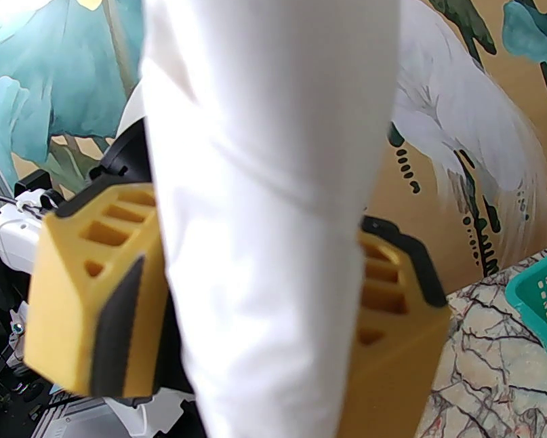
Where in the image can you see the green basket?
(541, 304)

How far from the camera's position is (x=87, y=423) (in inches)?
30.35

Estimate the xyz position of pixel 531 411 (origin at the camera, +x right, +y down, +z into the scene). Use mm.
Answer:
(276, 200, 393)

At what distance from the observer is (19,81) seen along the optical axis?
2.059 ft

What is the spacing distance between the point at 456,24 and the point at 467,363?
0.473 metres

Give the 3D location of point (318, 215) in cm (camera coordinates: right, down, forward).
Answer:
(0.5, 0.0, 5.3)

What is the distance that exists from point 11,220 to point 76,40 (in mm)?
405

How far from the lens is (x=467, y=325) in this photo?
1.867 ft

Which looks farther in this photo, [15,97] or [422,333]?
[15,97]

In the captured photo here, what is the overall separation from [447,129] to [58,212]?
2.096 feet

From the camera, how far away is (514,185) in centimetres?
66.1

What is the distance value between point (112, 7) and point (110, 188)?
0.603 m

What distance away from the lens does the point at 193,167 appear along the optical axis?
5.6cm

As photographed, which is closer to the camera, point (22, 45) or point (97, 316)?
point (97, 316)

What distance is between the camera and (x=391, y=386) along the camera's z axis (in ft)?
0.247

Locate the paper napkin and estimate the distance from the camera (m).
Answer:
(270,175), 0.053 m

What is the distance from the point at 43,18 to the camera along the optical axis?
592 mm

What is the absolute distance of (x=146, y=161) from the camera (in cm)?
21.3

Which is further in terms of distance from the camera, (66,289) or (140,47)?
(140,47)
